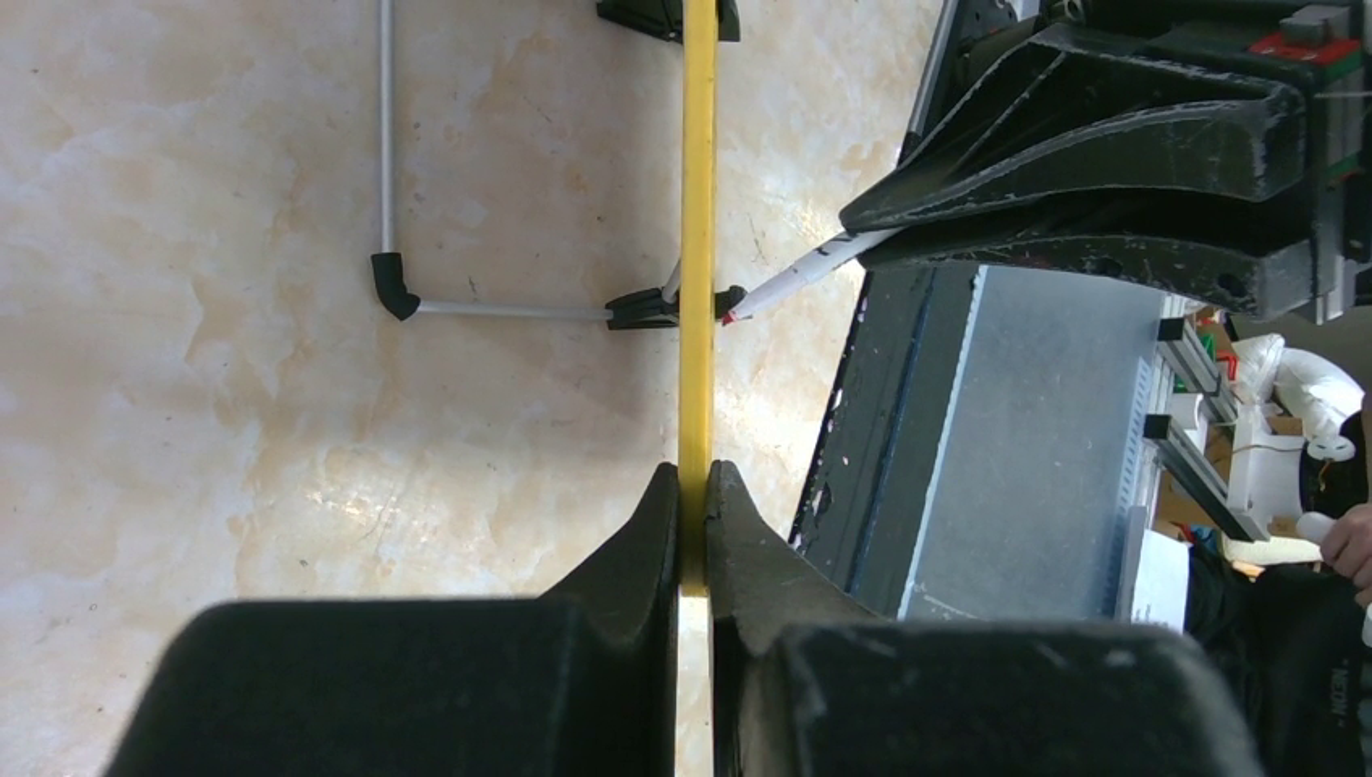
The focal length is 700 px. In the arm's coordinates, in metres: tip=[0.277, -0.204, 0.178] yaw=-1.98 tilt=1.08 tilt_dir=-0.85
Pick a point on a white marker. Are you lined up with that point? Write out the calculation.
White marker: pixel (845, 243)
Going straight down, the gripper lands at: (443, 454)
Offset right in the image ≈ 0.092 m
Offset up in the image ≈ 0.074 m
Image right, in the arm's axes = (cos(yaw), sin(yaw)) = (cos(-1.98), sin(-1.98)) = (-0.398, -0.917)
Image up, in the arm's axes = (-sin(yaw), cos(yaw)) = (0.917, -0.398)
Move = offset right × image right + offset up × image up = 0.092 × (-0.398, -0.917) + 0.074 × (0.917, -0.398) = (0.031, -0.114) m
Target = tip + move = (0.277, -0.204) + (0.031, -0.114) = (0.308, -0.318) m
Distance to move = √(0.031² + (-0.114)²) = 0.118 m
Lined up (within 0.02 m)? 0.118 ≥ 0.02, so no
